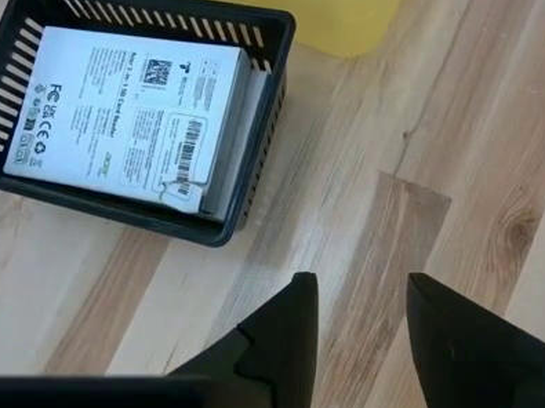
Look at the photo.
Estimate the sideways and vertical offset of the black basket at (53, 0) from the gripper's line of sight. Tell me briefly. Just 15.6 cm to the left and 8.4 cm up.
